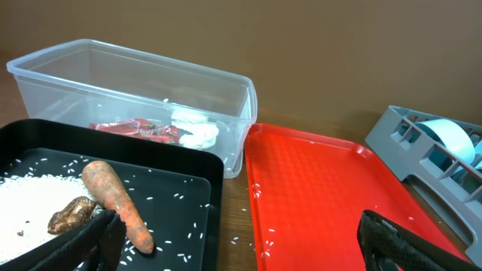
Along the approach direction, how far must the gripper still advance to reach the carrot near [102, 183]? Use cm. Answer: Approximately 14.6 cm.
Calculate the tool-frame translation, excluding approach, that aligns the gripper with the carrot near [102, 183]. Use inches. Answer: The sideways and vertical offset from the gripper's axis to the carrot near [102, 183] is 6.0 in left and 3.6 in down.
